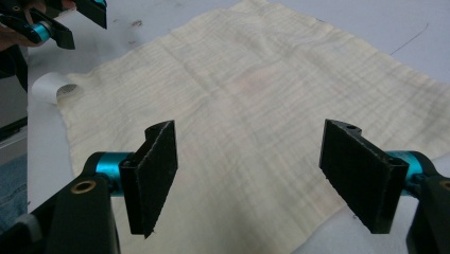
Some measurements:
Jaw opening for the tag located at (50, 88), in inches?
About 1.4in.
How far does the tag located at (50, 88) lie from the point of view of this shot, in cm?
23.3cm from the camera.
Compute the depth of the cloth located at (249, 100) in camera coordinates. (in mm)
206mm.
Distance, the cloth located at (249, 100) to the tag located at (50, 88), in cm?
About 20.3cm.
